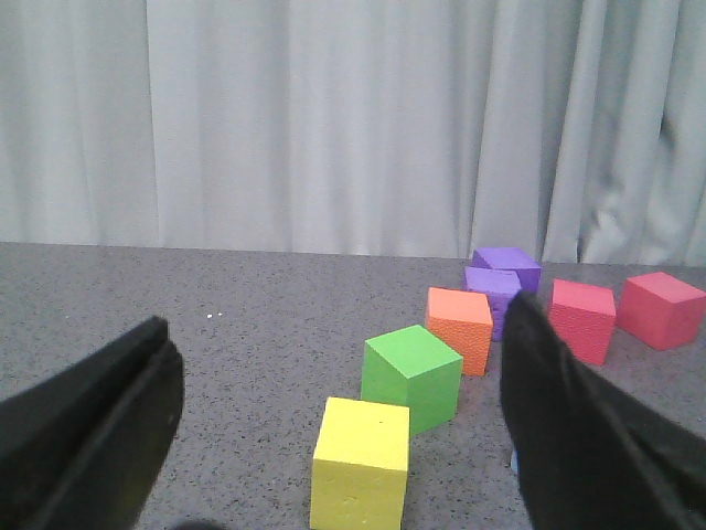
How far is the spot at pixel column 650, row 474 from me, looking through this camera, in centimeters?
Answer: Looks like 6.9 centimeters.
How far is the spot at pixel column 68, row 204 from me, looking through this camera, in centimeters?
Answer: Looks like 75.2 centimeters.
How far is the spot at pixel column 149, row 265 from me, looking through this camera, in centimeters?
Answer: Looks like 72.3 centimeters.
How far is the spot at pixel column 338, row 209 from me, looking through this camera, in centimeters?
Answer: Looks like 76.9 centimeters.
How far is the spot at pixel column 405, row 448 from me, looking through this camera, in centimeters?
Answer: Looks like 35.3 centimeters.
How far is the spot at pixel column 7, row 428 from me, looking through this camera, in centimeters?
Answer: Looks like 6.6 centimeters.
